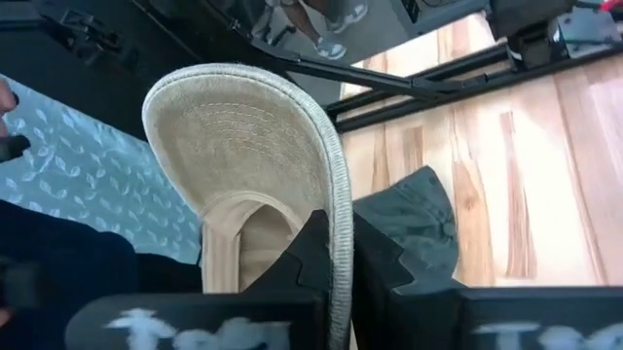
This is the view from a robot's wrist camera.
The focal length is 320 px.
Input: The surface at (497, 191) and the brim at pixel (243, 146): which of them is farther from the lens? Reply in plain English.
Output: The surface at (497, 191), it's more distant.
Input: Tell me: the surface at (163, 235) or the surface at (363, 231), which is nearer the camera? Reply in plain English.
Output: The surface at (363, 231) is the nearer one.
Input: Does the camera see the surface at (122, 142) at a greater distance than the surface at (344, 223)?
Output: yes
Input: what is distance between the surface at (163, 235) and the surface at (356, 259)
[cm] Reply in plain English.
Output: Around 229.9 cm.
Input: How far is the surface at (405, 277) from where the picture was taken in cm? Reply in plain English.
Output: That's 6.2 cm.
Input: Is the surface at (356, 259) more distant from the camera than 3 cm?
Output: yes
